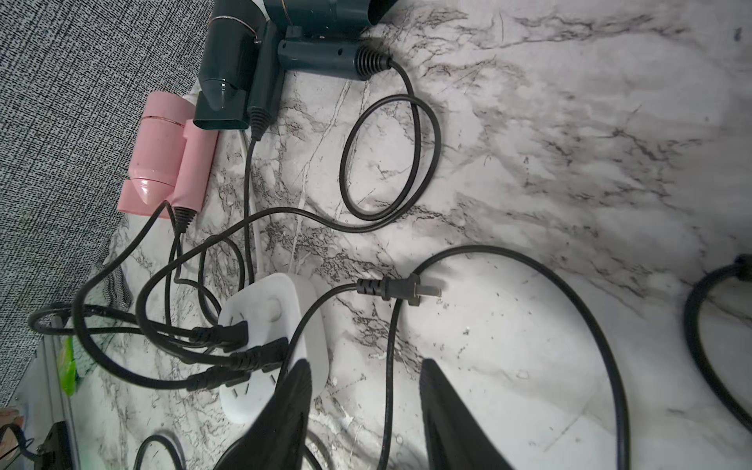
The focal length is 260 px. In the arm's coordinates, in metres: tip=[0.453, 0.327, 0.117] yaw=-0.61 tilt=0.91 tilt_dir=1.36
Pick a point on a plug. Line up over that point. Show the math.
Plug: pixel (405, 289)
Where the gripper would land: (433, 356)
Gap right in the image ≈ -0.012 m
Gap up in the image ≈ 0.039 m
Image right, in the arm's axes = (cos(yaw), sin(yaw)) = (cos(-0.61), sin(-0.61)) = (0.820, -0.573)
Image up, in the arm's axes = (-sin(yaw), cos(yaw)) = (0.573, 0.820)
Move = gap right * image right + gap up * image up = -0.012 * (0.820, -0.573) + 0.039 * (0.573, 0.820) = (0.013, 0.039) m
Target = tip + move = (0.453, 0.327) + (0.013, 0.039) = (0.466, 0.366) m
Length of the move = sqrt(0.013^2 + 0.039^2) = 0.041 m
Lined up before moving (within 0.02 m)? 0.041 >= 0.02, so no
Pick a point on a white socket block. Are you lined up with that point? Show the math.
White socket block: pixel (272, 304)
Where the gripper would land: (433, 356)
Gap right in the image ≈ -0.121 m
Gap up in the image ≈ 0.033 m
Image right, in the arm's axes = (cos(yaw), sin(yaw)) = (cos(-0.61), sin(-0.61)) = (0.820, -0.573)
Image up, in the arm's axes = (-sin(yaw), cos(yaw)) = (0.573, 0.820)
Move = gap right * image right + gap up * image up = -0.121 * (0.820, -0.573) + 0.033 * (0.573, 0.820) = (-0.080, 0.096) m
Target = tip + move = (0.453, 0.327) + (-0.080, 0.096) = (0.373, 0.423) m
Length of the move = sqrt((-0.080)^2 + 0.096^2) = 0.125 m
Lined up (within 0.02 m)? 0.125 >= 0.02, so no
